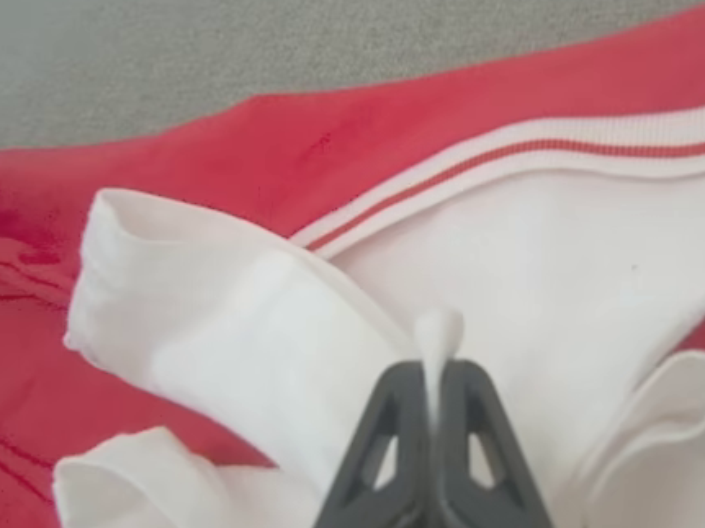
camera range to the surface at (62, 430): 20.4 centimetres
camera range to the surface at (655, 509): 11.6 centimetres
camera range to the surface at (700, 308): 12.8 centimetres
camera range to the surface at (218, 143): 20.9 centimetres
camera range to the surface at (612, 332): 13.4 centimetres
